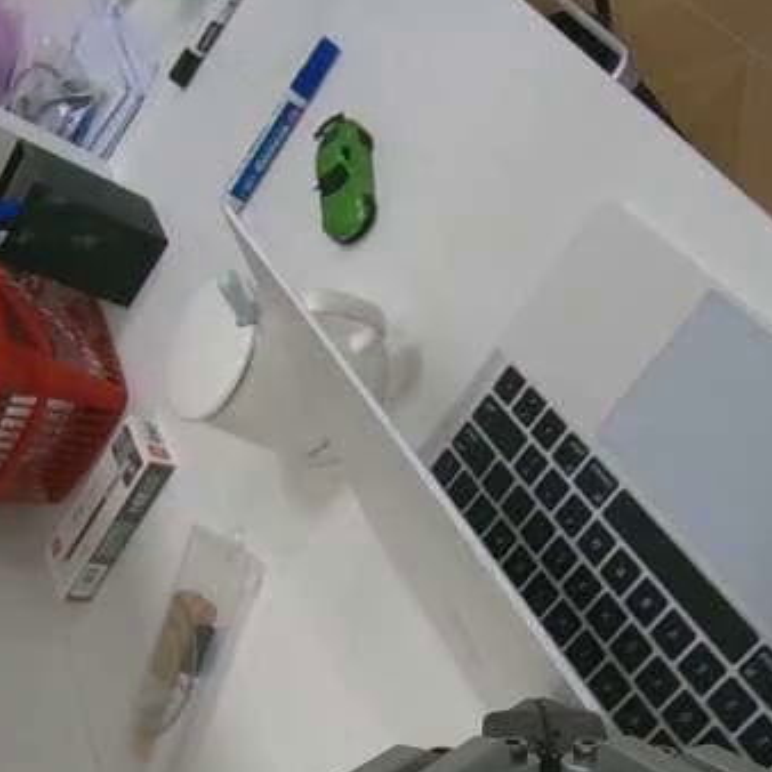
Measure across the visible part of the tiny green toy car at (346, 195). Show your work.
Real size ≈ 8.5 cm
Opposite edges: (340, 114), (350, 242)
Size in pixels = sqrt((350 - 340)^2 + (242 - 114)^2) = 128 px
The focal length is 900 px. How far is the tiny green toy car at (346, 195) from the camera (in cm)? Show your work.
Depth = focal length * real size / size in pixels = 900 * 8.5 / 128 = 59.8 cm
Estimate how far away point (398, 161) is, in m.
0.56
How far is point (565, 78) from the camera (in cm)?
48.4
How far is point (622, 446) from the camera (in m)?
0.41
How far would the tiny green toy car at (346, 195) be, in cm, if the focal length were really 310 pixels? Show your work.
Depth = focal length * real size / size in pixels = 310 * 8.5 / 128 = 20.6 cm
